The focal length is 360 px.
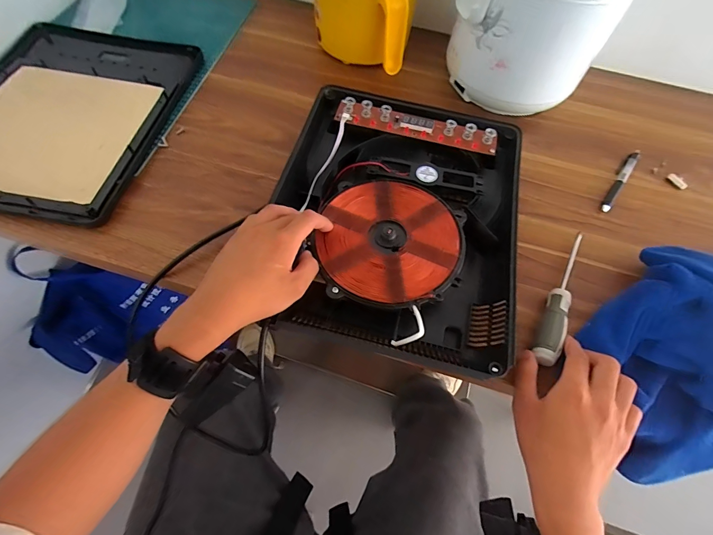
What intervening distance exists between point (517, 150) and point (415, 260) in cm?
22.0

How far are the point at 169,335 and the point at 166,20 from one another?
680 mm

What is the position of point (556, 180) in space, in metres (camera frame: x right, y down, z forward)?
(0.292, -0.127, 0.521)

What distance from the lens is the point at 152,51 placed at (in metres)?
0.56

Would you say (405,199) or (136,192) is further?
(136,192)

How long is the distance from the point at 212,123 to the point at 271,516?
0.54 m

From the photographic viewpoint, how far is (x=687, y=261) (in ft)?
1.21

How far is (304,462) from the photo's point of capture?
0.93 meters

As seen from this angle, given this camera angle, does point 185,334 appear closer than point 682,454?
Yes

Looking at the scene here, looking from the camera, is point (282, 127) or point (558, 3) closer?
point (558, 3)

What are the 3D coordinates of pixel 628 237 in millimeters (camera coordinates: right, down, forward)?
(344, -38, 452)

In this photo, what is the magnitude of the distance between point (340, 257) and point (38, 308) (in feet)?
2.58

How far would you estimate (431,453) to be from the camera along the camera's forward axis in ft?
1.66

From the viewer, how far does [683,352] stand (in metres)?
0.34

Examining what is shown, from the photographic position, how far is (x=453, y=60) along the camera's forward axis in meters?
0.54

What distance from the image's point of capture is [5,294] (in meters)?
0.70

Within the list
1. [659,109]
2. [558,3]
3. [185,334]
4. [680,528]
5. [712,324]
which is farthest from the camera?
[680,528]

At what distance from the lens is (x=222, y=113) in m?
0.53

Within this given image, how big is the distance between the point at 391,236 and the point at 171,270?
247 millimetres

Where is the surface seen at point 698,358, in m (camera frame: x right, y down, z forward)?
(0.322, 0.086, 0.336)

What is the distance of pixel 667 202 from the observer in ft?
1.63

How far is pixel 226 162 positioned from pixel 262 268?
0.811 ft

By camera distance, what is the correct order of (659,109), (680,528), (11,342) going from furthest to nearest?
(680,528)
(11,342)
(659,109)
